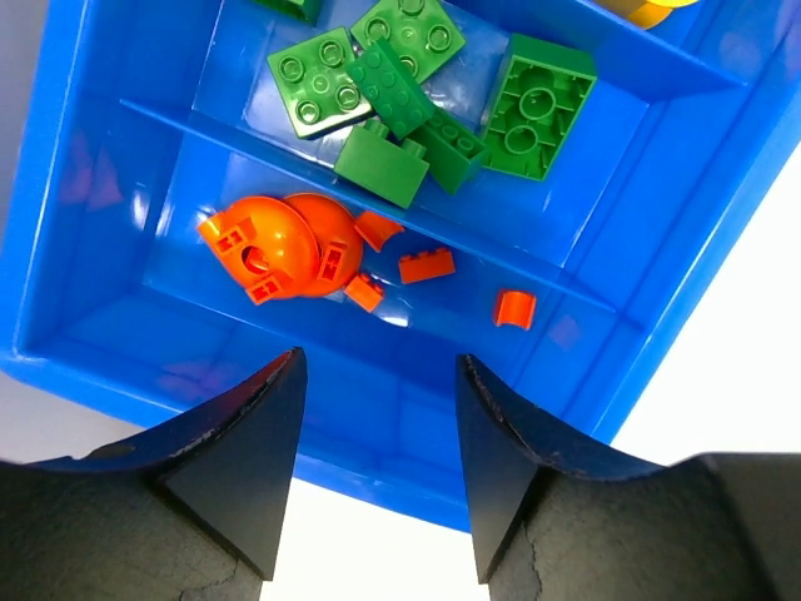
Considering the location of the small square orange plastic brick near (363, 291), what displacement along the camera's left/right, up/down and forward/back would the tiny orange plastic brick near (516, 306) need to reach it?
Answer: left by 70 millimeters, up by 7 millimeters, back by 4 millimeters
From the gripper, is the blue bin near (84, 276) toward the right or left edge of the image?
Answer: left
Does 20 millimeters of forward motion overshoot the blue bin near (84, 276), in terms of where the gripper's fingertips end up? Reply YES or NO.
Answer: NO
